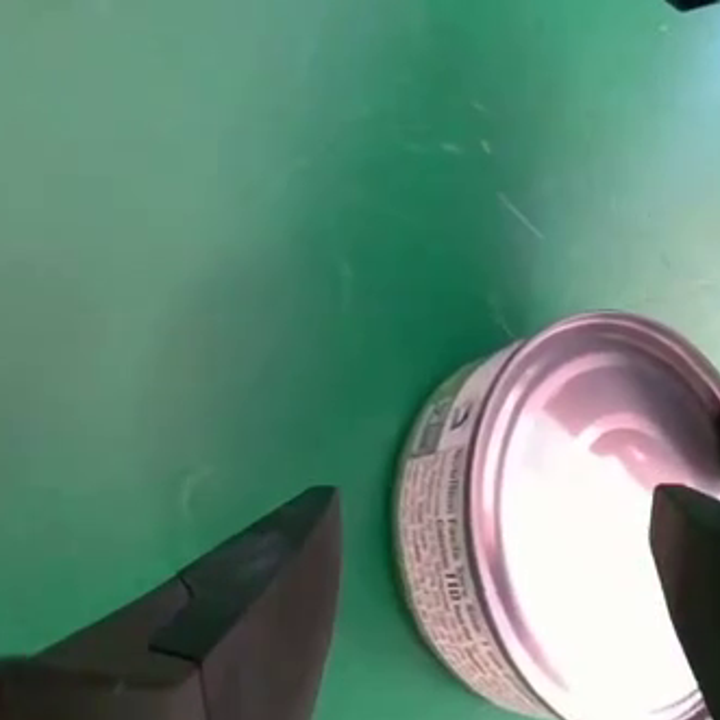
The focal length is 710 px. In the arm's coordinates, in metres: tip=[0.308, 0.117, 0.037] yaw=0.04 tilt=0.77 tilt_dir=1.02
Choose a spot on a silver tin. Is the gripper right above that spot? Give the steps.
Silver tin: pixel (568, 425)
Where the gripper would land: (436, 523)
Error right in the image ≈ 0.026 m
Error up in the image ≈ 0.020 m
Image right, in the arm's axes = (cos(yaw), sin(yaw)) = (cos(0.04), sin(0.04)) = (0.999, 0.040)
Image up, in the arm's axes = (-sin(yaw), cos(yaw)) = (-0.040, 0.999)
Move = error right × image right + error up × image up = 0.026 × (0.999, 0.040) + 0.020 × (-0.040, 0.999) = (0.025, 0.021) m
Goal = tip + move = (0.308, 0.117) + (0.025, 0.021) = (0.333, 0.138) m
Length of the move = √(0.025² + 0.021²) = 0.033 m
Lined up (within 0.02 m)? 0.033 ≥ 0.02, so no
